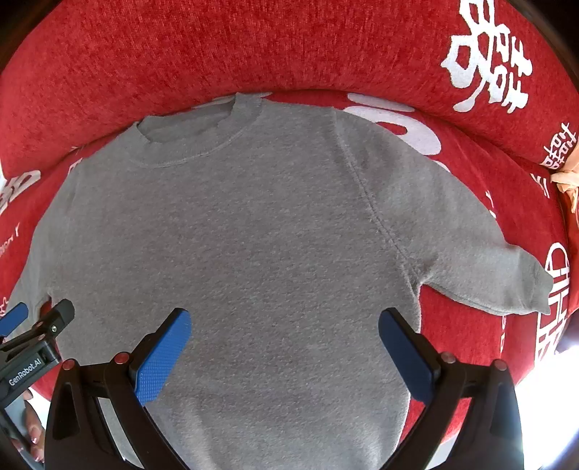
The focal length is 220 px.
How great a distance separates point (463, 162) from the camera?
0.781 feet

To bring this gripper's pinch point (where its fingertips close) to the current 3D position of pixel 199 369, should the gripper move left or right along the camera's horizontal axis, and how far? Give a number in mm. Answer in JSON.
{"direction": "left", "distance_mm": 67}

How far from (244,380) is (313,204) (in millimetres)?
159

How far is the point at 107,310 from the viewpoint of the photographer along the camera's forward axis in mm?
149

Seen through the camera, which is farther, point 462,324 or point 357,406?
point 462,324

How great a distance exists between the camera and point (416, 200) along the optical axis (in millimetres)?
204

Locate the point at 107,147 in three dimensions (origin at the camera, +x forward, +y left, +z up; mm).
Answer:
(230, 265, 148)

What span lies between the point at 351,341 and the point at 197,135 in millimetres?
269

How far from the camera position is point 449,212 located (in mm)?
205

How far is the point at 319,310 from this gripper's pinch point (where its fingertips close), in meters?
0.053

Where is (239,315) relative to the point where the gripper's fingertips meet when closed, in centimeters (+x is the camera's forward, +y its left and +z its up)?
(2.9, 3.5, -1.4)

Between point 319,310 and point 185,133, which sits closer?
point 319,310

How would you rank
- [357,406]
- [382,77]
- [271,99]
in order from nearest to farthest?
1. [357,406]
2. [382,77]
3. [271,99]

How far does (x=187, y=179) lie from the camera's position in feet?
0.692

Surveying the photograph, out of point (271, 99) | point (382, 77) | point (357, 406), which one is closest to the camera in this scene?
point (357, 406)

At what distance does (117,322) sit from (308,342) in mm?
166

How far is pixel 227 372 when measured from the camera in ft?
0.485

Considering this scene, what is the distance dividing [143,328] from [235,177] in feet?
0.531

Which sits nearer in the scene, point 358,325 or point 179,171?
point 358,325

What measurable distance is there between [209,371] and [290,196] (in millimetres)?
165

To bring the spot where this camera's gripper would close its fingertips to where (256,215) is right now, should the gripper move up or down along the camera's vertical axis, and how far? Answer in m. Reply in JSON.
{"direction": "up", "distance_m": 0.064}

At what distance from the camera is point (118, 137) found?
0.752 ft

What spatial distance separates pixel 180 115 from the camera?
23.8cm

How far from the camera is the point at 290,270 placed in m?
0.178

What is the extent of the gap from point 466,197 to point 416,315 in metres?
0.172

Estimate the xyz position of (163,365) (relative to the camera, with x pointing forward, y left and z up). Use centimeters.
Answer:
(7.4, 5.0, -5.0)

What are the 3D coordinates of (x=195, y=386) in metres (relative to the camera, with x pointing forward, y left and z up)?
(0.143, 0.071, -0.112)
